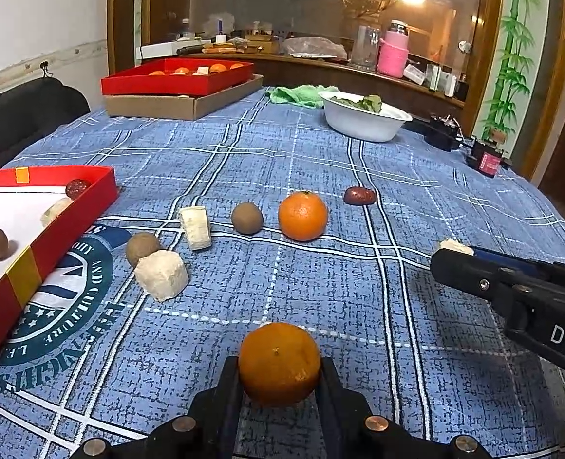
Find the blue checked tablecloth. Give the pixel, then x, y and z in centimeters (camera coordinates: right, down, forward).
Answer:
(442, 296), at (10.9, 4.1, 18.0)

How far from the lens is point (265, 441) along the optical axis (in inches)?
3.87

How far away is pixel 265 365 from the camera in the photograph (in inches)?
3.78

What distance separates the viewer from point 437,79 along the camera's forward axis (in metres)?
0.713

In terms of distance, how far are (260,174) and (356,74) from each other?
0.686 m

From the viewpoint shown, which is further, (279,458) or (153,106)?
(153,106)

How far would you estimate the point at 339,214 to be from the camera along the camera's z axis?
9.69 inches

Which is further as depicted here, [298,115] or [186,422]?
[298,115]

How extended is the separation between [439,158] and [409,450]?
48.6cm

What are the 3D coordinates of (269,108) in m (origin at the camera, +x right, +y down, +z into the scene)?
(-0.023, -0.228, 0.529)

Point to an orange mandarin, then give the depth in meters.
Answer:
(279, 363), 0.096 meters

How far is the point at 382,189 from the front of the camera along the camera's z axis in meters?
0.299

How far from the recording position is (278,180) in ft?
0.929

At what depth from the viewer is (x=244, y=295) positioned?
164mm

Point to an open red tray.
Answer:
[28, 282]

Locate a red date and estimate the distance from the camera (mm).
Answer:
[360,195], 260 mm

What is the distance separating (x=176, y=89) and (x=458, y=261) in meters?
0.489

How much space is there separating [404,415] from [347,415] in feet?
0.205

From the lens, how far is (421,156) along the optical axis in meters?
0.408

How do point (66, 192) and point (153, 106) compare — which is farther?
point (153, 106)

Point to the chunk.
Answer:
(456, 246)

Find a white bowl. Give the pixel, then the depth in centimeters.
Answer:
[364, 116], 39.2 centimeters

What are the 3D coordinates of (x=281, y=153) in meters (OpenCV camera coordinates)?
(-0.001, -0.089, 0.341)
